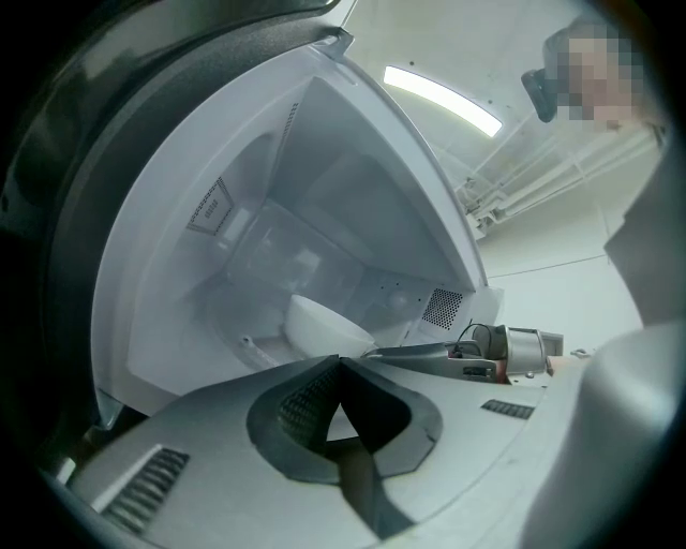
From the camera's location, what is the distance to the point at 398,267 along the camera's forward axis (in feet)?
0.918

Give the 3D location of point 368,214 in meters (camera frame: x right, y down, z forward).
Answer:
(0.029, -0.068, 0.176)

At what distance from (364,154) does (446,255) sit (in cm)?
13.0

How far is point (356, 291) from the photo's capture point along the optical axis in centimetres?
39.0

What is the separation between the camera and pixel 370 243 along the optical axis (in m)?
0.258

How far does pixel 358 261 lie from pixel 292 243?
15.7 centimetres

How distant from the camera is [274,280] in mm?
319

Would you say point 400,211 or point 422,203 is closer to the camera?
point 422,203

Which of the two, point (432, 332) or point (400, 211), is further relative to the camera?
point (432, 332)

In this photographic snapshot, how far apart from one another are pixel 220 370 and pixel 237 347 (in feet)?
0.110

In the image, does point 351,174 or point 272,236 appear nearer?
point 351,174

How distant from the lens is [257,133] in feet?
0.205

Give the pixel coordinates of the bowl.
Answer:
(322, 320)

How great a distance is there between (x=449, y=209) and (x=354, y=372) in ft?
0.479

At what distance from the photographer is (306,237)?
328mm

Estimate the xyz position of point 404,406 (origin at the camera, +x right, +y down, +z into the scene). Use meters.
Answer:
(0.025, 0.052, 0.051)

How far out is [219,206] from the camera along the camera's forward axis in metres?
0.151

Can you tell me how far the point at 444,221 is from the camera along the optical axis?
0.118 m
